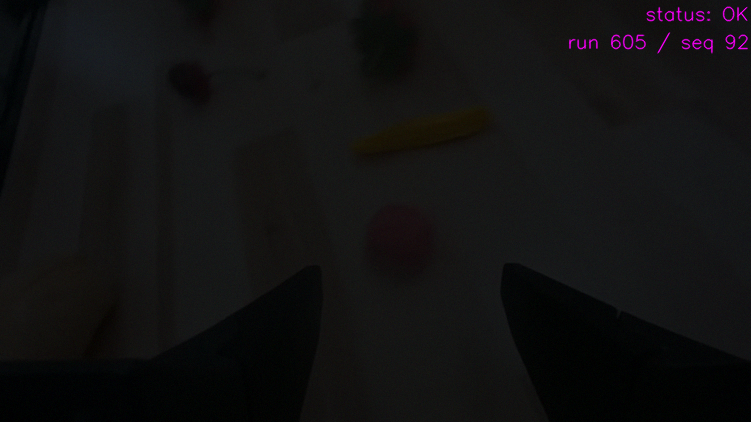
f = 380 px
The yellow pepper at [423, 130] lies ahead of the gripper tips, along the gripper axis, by 87 mm.
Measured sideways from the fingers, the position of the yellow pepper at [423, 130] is 11 mm to the right.
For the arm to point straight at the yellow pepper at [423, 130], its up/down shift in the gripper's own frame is 29 mm up.
